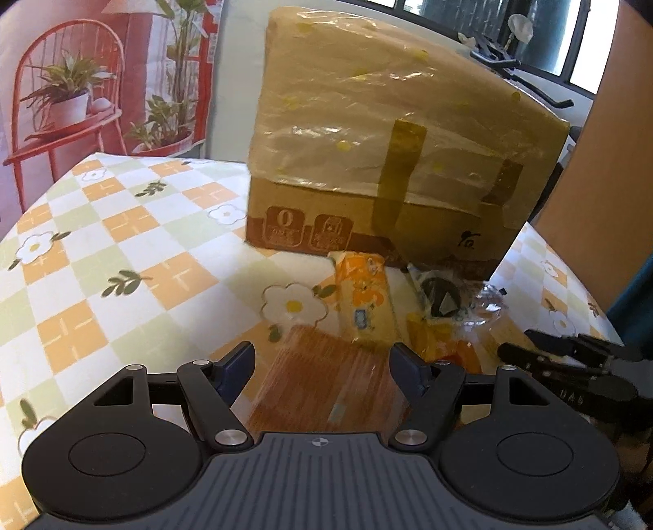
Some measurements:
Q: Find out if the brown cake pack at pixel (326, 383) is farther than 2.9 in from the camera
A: Yes
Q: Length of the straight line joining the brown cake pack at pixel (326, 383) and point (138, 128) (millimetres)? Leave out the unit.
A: 1127
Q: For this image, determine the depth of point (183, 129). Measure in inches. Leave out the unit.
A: 42.7
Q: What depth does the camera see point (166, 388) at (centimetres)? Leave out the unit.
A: 8.3
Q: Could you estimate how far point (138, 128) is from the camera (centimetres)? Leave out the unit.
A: 86.2
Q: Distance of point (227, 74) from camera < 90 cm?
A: No
